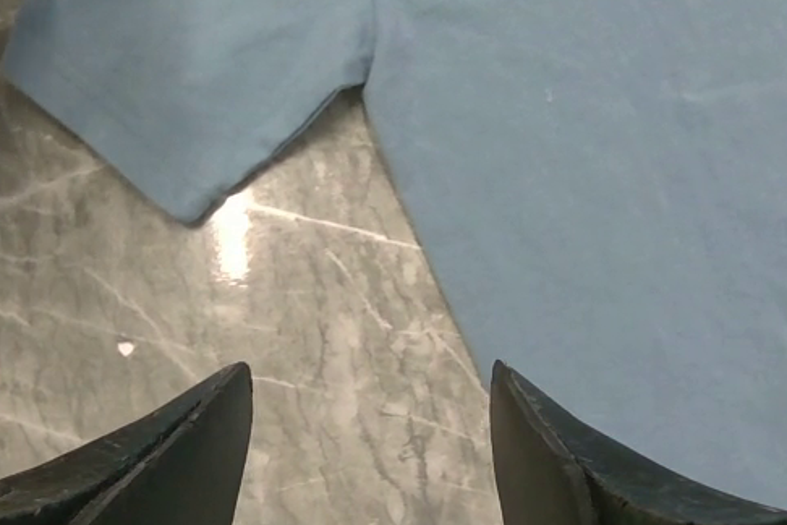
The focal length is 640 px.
Moving forward 30 cm along where it's aimed, does the hand stay short of the blue-grey cloth at (633, 132)? Yes or no? No.
Which side would I find the blue-grey cloth at (633, 132) on relative to my fingers, left or right? Right.
